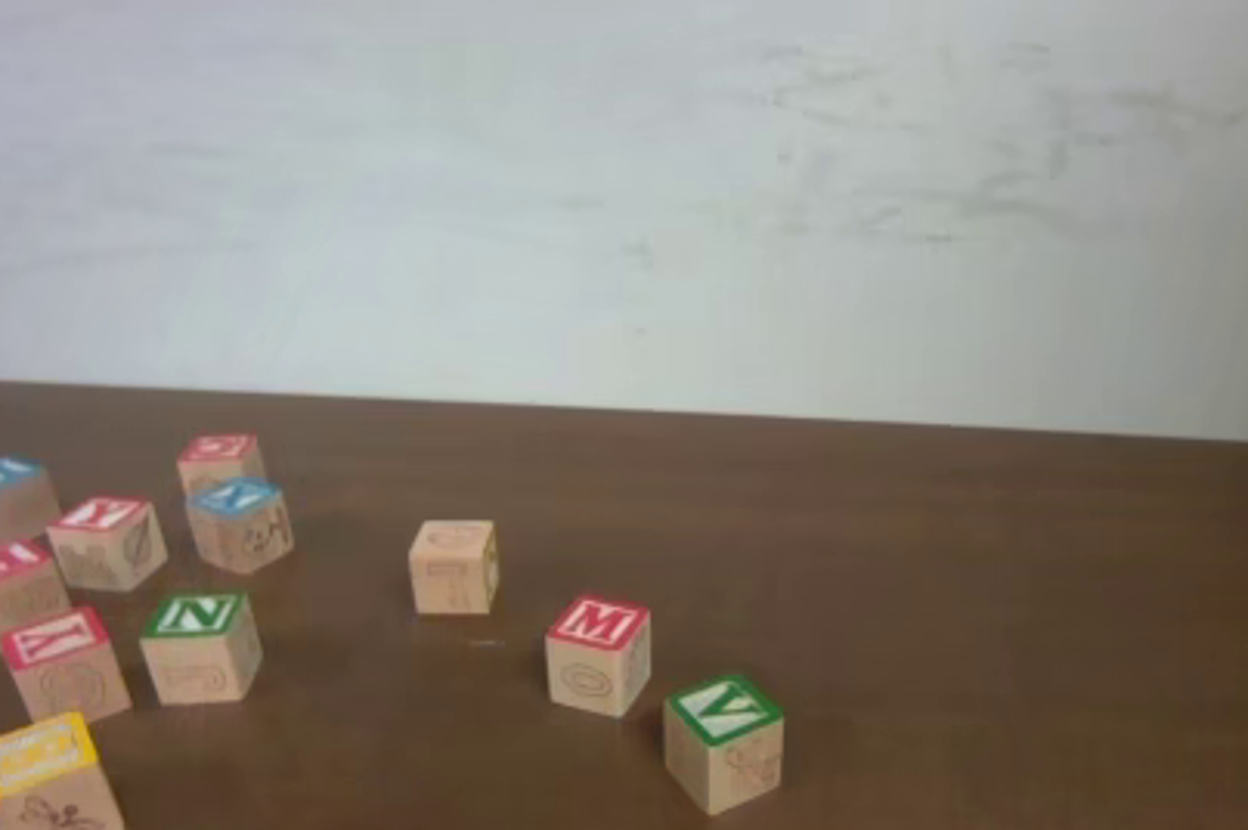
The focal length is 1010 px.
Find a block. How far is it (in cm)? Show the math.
Position in the image: (599, 636)
Opposite edges: (597, 599), (597, 710)
Size in the image = 710 - 599 = 111 px
Physical size: about 4.2 cm
Distance from the camera = focal length * physical size / size in the image = 1010 * 4.2 / 111 = 38.2 cm
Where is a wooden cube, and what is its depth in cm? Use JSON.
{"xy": [41, 775], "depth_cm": 30.0}
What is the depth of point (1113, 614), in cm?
45.2
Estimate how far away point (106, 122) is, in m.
0.561
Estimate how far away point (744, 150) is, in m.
0.555
